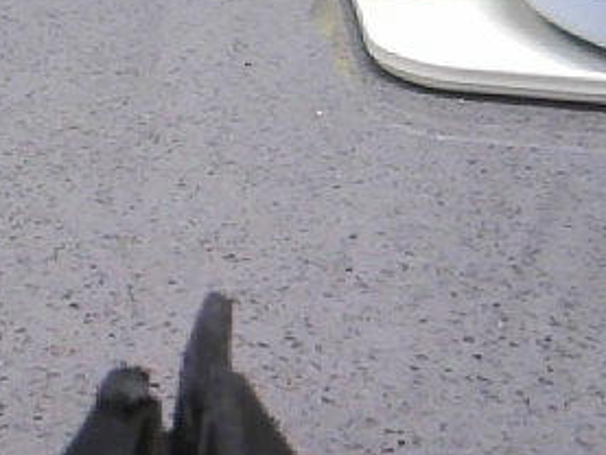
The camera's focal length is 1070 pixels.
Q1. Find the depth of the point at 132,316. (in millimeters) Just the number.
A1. 268

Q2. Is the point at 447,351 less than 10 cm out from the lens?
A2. no

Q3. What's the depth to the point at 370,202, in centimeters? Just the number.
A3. 34.3

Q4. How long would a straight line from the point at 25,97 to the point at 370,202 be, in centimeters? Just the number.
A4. 13.6

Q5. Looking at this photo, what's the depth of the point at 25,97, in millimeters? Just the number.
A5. 385

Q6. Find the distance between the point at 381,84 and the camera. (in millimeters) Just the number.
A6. 441

